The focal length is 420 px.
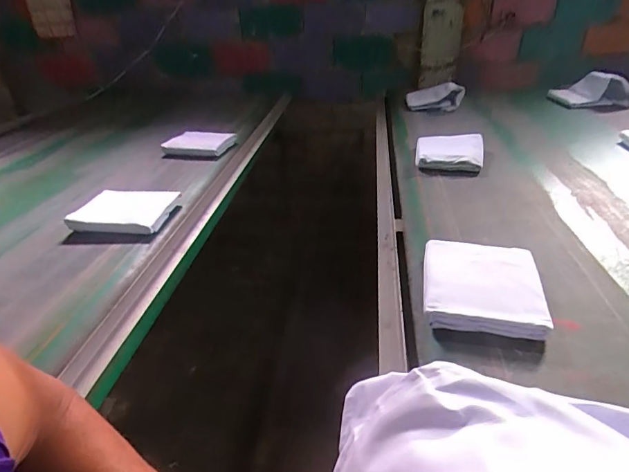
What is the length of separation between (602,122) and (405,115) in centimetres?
79.3

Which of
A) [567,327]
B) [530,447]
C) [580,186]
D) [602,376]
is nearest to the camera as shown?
[530,447]

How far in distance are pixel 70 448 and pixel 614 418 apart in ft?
1.959

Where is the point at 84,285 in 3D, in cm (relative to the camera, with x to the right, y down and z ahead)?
(-49.0, 10.5, 89.9)

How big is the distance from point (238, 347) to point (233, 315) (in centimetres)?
21.2

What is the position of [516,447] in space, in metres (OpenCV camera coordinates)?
(0.205, 0.214, 0.429)

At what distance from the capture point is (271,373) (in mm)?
1906

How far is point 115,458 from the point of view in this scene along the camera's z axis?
0.395 metres

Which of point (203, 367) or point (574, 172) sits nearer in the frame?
point (574, 172)

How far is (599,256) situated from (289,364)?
1.387 m

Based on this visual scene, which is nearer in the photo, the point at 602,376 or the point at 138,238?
the point at 602,376

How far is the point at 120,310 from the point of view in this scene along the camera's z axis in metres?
0.786

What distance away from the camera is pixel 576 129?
1.621 m

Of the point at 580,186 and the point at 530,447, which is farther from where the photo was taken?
the point at 580,186

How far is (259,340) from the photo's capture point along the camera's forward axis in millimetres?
2097

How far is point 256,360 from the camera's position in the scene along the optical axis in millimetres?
2014

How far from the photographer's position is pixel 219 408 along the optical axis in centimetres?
192.1

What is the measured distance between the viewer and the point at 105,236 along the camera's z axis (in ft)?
3.481

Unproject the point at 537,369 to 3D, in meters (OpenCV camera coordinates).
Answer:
(0.332, 0.199, 0.631)

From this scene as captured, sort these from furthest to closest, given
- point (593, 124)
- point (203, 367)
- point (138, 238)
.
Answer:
point (203, 367) → point (593, 124) → point (138, 238)

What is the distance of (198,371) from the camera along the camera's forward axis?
197.2cm

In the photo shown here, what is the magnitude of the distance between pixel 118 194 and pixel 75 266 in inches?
10.77

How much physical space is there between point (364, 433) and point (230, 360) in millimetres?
1551
